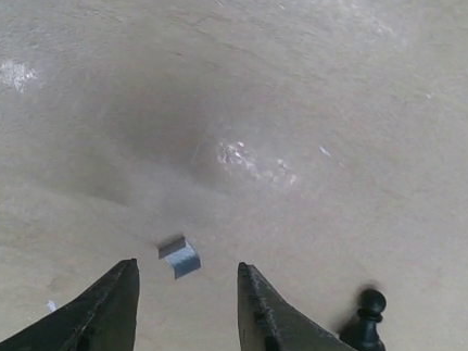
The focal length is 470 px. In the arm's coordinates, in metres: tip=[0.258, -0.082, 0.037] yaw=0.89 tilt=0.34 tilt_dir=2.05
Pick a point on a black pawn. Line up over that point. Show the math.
Black pawn: at (359, 334)
Going straight down, the gripper lands at: (179, 219)
Gap right in the image: about 0.080 m
Gap up in the image: about -0.067 m
Image right, in the arm's axes = (cos(yaw), sin(yaw)) = (cos(0.89), sin(0.89)) = (0.629, 0.777)
Image up, in the arm's axes = (-sin(yaw), cos(yaw)) = (-0.777, 0.629)
Move = gap right * image right + gap up * image up = 0.080 * (0.629, 0.777) + (-0.067) * (-0.777, 0.629) = (0.102, 0.020) m
New position = tip + move = (0.258, -0.082) + (0.102, 0.020) = (0.360, -0.062) m
Length of the move = sqrt(0.102^2 + 0.020^2) = 0.104 m
Lined up before the move (within 0.02 m)? 0.104 >= 0.02, so no
